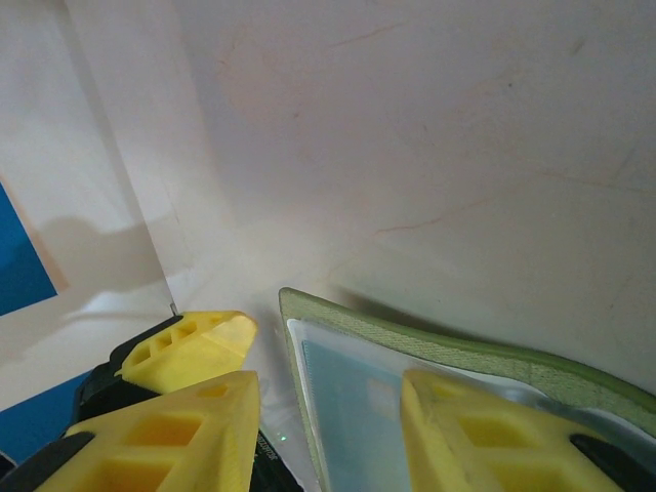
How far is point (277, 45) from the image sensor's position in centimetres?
11.9

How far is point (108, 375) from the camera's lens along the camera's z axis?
0.186m

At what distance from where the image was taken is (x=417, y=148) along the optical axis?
0.088m

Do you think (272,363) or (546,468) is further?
(272,363)

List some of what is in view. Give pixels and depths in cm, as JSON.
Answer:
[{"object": "teal credit card", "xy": [343, 410], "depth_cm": 12.4}]

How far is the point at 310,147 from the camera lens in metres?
0.124

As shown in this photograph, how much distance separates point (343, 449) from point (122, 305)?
52.2 centimetres

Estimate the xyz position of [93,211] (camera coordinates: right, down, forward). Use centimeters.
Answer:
(-29.9, -4.4, 51.5)

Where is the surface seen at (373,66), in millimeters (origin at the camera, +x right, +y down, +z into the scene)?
(11, -40, 90)

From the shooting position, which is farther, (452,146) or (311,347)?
(311,347)

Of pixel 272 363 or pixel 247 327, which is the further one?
pixel 272 363

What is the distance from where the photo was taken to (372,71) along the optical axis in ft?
0.297

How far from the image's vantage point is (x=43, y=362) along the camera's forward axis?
1.722ft

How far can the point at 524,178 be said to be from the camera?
0.229ft

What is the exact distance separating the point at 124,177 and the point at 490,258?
54.3 cm

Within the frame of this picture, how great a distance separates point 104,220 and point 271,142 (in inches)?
18.40

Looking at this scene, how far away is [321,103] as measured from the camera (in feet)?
0.363
